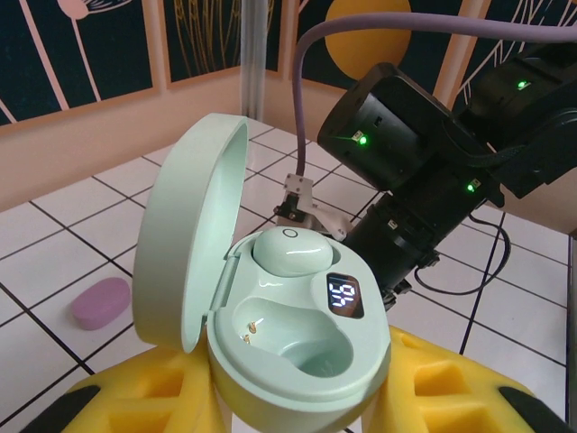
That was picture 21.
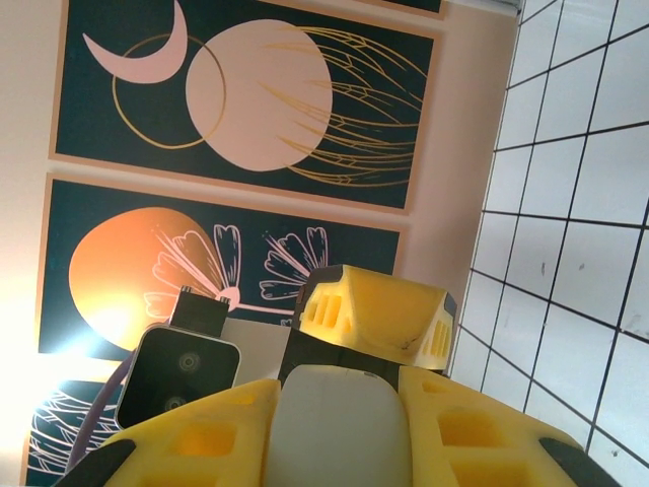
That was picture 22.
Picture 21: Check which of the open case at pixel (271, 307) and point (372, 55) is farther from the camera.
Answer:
point (372, 55)
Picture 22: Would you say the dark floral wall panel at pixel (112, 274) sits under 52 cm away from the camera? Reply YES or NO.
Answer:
NO.
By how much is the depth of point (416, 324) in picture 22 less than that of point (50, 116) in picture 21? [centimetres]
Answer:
40.6
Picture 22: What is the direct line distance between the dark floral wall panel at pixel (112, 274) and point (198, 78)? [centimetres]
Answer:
36.8
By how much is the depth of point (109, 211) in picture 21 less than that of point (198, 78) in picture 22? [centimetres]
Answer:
14.9
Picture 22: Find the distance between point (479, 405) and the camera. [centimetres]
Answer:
7.2
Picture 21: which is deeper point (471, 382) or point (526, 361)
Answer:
point (526, 361)
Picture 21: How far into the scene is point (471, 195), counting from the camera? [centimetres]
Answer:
24.2
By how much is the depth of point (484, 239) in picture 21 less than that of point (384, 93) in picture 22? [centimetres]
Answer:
16.3
